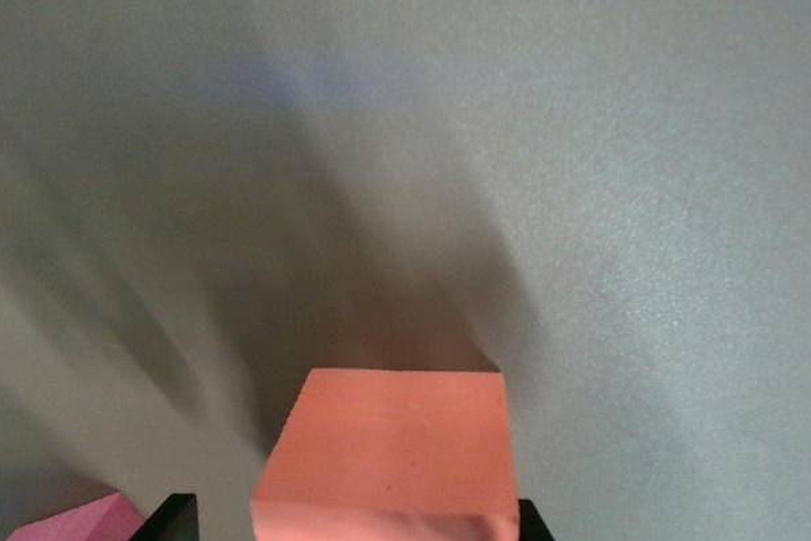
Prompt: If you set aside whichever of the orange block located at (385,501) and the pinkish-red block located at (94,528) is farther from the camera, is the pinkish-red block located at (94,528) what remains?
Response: no

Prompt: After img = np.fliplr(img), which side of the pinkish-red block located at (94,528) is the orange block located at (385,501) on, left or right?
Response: left

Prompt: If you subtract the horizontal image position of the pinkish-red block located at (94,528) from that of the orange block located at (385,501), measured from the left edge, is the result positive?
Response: yes

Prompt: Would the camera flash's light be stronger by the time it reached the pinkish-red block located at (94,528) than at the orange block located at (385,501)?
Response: no

